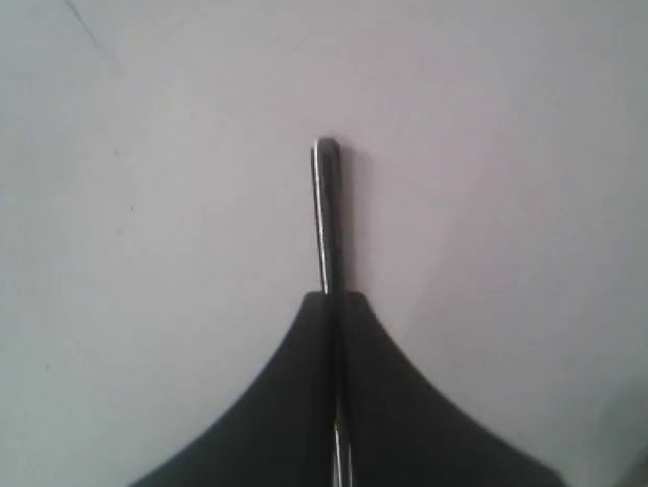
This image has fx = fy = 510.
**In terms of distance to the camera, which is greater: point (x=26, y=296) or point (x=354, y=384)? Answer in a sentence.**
Point (x=26, y=296) is further.

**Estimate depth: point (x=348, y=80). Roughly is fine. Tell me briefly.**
About 7 inches.

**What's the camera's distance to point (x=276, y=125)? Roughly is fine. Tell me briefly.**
About 8 inches.

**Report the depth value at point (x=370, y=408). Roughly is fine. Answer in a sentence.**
The depth is 3 inches.

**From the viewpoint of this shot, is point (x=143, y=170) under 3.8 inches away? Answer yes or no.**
No.

